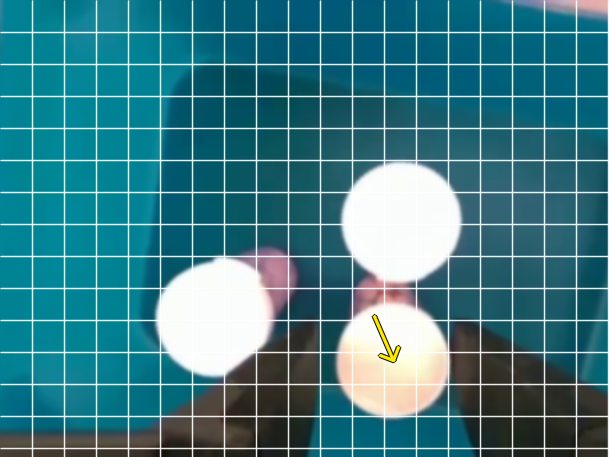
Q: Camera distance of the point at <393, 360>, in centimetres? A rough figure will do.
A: 10 cm
